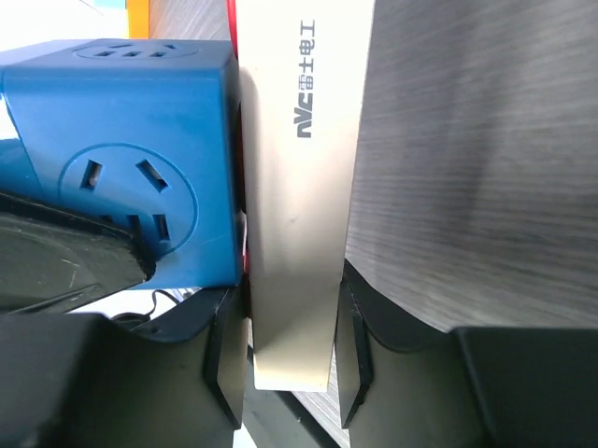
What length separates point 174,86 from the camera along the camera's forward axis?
74 millimetres

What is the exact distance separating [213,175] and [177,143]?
1.1 cm

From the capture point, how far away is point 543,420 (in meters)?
0.03

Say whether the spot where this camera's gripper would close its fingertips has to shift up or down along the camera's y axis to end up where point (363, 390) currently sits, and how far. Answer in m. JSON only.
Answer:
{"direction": "down", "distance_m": 0.018}

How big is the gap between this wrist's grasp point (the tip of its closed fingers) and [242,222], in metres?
0.05

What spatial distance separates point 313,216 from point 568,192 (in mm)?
69

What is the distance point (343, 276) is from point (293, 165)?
0.04 m

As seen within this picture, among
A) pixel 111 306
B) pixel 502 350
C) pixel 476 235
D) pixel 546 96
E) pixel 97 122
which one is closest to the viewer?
pixel 502 350

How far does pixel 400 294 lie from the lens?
0.16m

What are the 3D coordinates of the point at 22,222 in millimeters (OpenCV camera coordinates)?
(-60, 0, 79)

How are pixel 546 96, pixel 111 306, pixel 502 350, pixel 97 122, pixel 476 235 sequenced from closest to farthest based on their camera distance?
pixel 502 350 → pixel 97 122 → pixel 546 96 → pixel 476 235 → pixel 111 306

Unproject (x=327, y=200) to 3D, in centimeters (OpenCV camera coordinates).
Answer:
(0.7, -0.6, 10.0)

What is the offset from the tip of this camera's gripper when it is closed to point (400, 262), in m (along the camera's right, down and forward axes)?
(0.046, -0.001, 0.011)

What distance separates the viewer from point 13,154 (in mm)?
78

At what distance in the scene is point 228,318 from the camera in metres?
0.09

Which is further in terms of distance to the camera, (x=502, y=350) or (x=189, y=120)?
(x=189, y=120)

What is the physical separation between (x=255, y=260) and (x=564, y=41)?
0.331 ft

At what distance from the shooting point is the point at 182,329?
0.08 m

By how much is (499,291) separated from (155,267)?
10.7 cm

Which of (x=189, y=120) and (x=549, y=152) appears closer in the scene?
(x=189, y=120)

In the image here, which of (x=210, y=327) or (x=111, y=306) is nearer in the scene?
(x=210, y=327)

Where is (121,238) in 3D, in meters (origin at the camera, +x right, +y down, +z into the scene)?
(-0.042, 0.004, 0.086)

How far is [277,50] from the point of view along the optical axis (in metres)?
0.08

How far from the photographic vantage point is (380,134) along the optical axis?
0.517 feet

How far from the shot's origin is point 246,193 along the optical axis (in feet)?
0.33

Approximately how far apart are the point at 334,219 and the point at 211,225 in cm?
3.3

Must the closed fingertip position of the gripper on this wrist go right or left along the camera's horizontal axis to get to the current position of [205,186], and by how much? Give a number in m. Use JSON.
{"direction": "left", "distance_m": 0.020}
